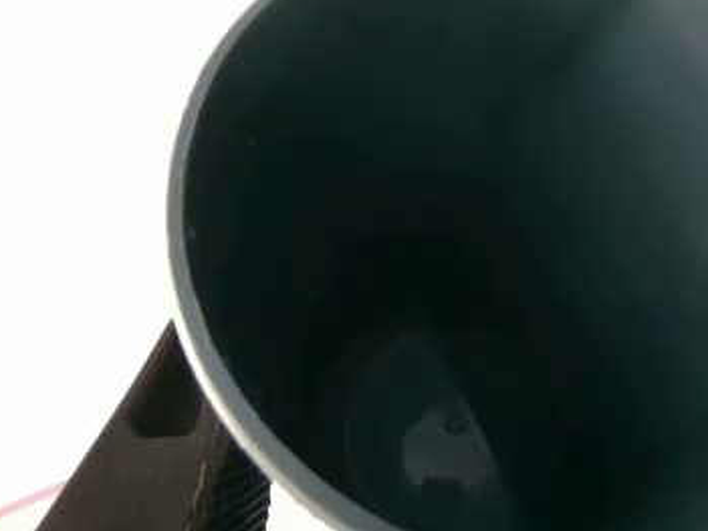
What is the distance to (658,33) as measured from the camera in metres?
0.080

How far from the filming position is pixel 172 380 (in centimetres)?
9.0

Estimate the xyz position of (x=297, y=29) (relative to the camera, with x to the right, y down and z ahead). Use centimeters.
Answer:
(-0.7, -2.8, 7.8)

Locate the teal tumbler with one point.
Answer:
(543, 267)

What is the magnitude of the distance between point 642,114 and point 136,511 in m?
0.083

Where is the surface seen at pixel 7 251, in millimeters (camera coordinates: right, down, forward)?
(-161, -7, 317)

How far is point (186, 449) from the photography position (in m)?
0.079

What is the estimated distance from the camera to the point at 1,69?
303mm

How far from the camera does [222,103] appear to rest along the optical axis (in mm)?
72

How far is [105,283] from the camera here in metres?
0.321

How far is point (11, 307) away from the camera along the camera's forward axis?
322 mm

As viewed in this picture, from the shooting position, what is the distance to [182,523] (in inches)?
2.82
